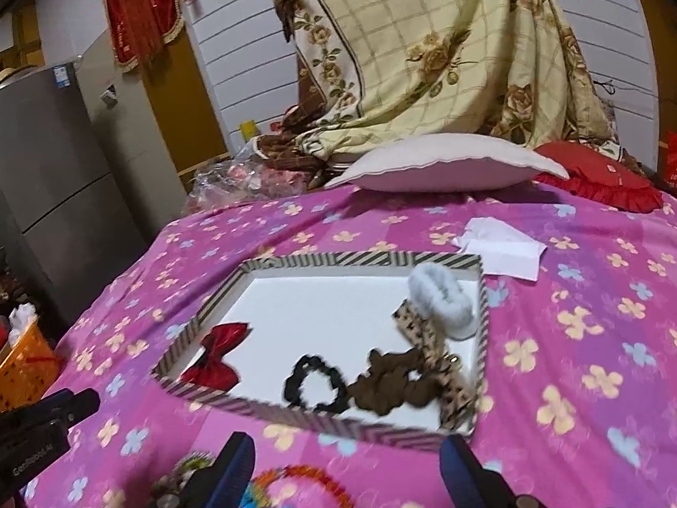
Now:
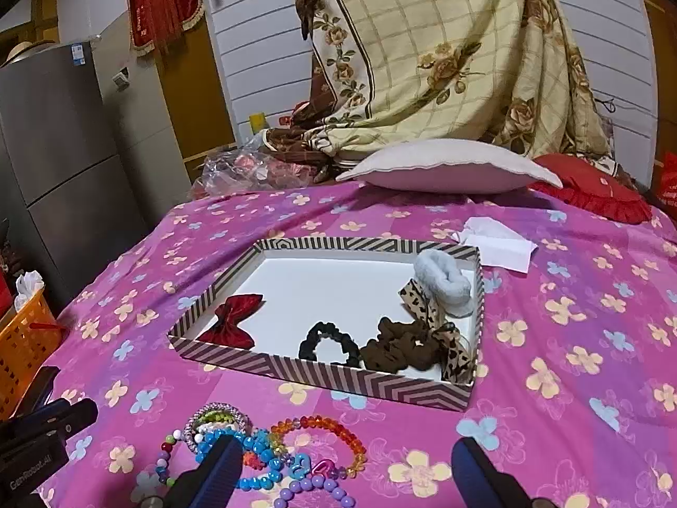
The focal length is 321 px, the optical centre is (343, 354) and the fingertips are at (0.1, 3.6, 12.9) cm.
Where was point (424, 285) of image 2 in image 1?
[420, 305]
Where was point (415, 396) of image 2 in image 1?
[409, 443]
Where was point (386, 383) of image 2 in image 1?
[376, 430]
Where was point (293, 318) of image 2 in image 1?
[280, 350]
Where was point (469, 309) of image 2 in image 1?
[471, 330]
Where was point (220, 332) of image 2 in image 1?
[203, 368]
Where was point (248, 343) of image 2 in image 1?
[232, 379]
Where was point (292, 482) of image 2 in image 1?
out of view
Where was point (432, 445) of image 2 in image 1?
[428, 495]
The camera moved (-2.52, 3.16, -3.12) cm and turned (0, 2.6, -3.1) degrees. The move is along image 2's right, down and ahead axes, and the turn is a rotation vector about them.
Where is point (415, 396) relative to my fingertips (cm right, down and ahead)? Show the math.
Match in image 1: (409, 443)
Lens distortion: small
Without the rotation = (409, 443) rotated by (0, -2.6, 3.1) degrees = (389, 445)
Shift in y = 445 - 396 = 49 px
Pixels from centre = 445 - 354 = 91 px
Depth = (focal length * move down - pixels from centre * move ahead) / shift = (321 * 3.16 - 91 * (-3.12)) / 49 = (1014.36 - (-283.92)) / 49 = 1298.28 / 49 = 26.5 cm
Right of the camera = (x - centre x) * depth / focal length = (415 - 343) * 26.5 / 321 = 5.9 cm
Down from the camera = (y - centre y) * depth / focal length = (396 - 354) * 26.5 / 321 = 3.5 cm
Offset = (right, down, depth) - fingertips = (5.9, 3.5, 26.5) - (0.1, 3.6, 12.9) = (5.8, -0.1, 13.6) cm
Would closing now pinch that exact spot? no
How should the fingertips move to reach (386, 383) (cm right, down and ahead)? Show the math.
Match in image 1: (376, 430)
Lens distortion: small
Without the rotation = (376, 430) rotated by (0, -2.6, 3.1) degrees = (357, 431)
Shift in y = 431 - 383 = 48 px
Pixels from centre = 431 - 354 = 77 px
Depth = (focal length * move down - pixels from centre * move ahead) / shift = (321 * 3.16 - 77 * (-3.12)) / 48 = (1014.36 - (-240.24)) / 48 = 1254.6 / 48 = 26.1 cm
Right of the camera = (x - centre x) * depth / focal length = (386 - 343) * 26.1 / 321 = 3.5 cm
Down from the camera = (y - centre y) * depth / focal length = (383 - 354) * 26.1 / 321 = 2.4 cm
Offset = (right, down, depth) - fingertips = (3.5, 2.4, 26.1) - (0.1, 3.6, 12.9) = (3.4, -1.2, 13.2) cm
Would closing now pinch that exact spot? no
